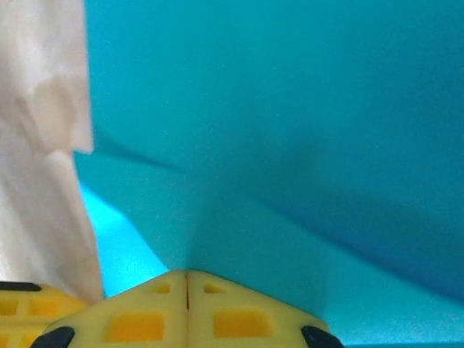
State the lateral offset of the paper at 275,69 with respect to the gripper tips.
Approximately 0.6 inches right.
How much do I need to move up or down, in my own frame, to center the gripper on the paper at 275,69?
Target offset 2.3 inches up.
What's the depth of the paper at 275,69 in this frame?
Depth: 2.4 inches.
